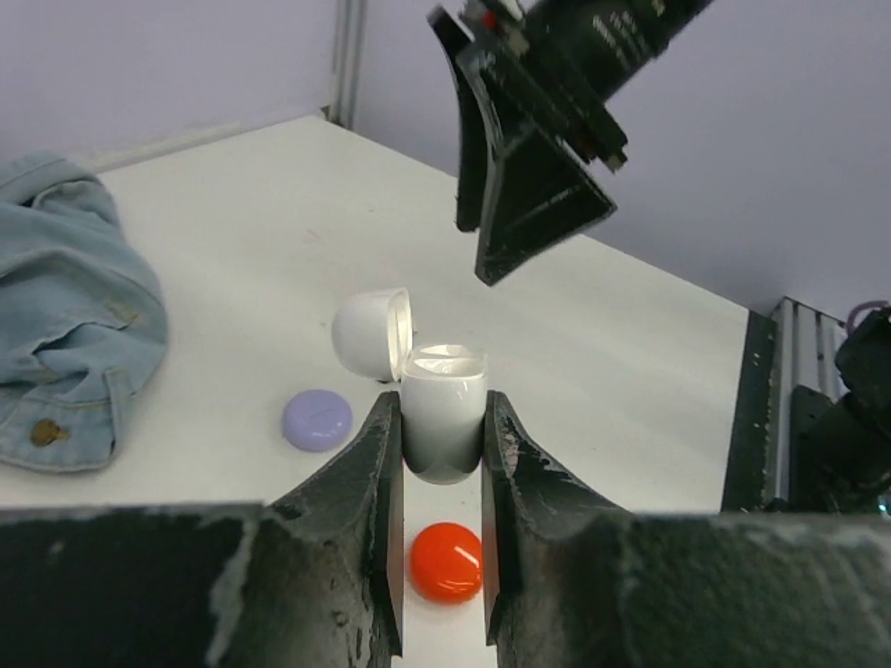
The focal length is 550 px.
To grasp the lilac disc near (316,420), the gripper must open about 4.7 centimetres.
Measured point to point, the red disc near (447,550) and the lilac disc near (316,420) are 12.7 centimetres apart.
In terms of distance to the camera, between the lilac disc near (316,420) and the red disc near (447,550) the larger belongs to the lilac disc.
